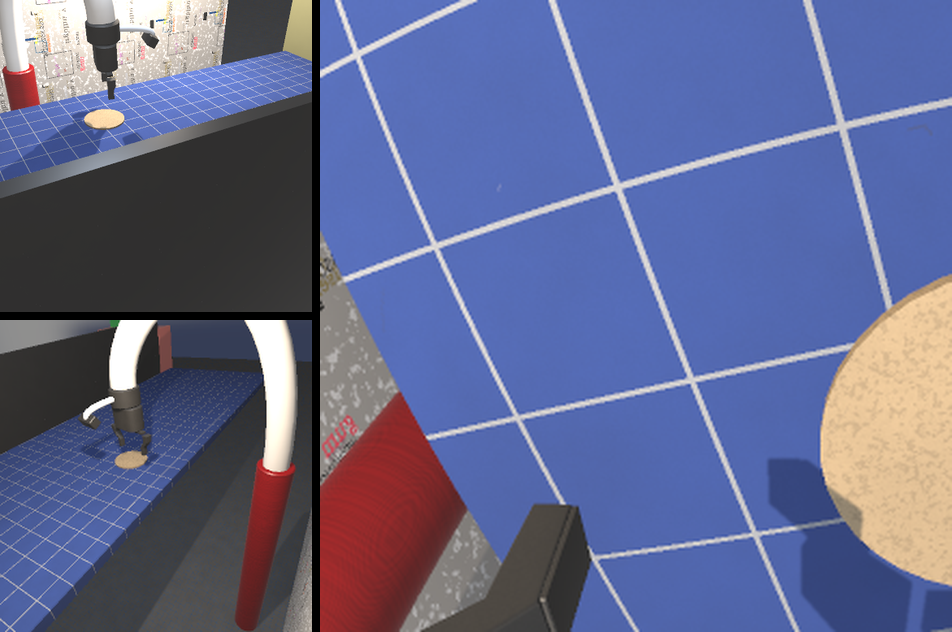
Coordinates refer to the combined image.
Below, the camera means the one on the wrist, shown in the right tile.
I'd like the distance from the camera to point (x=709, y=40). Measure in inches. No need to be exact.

6 in.

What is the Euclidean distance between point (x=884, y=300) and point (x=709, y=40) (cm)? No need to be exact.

7 cm.

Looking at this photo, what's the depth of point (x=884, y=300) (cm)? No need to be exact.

17 cm.

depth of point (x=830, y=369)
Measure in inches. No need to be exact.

7 in.

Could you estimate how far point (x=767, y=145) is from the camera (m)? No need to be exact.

0.16 m.

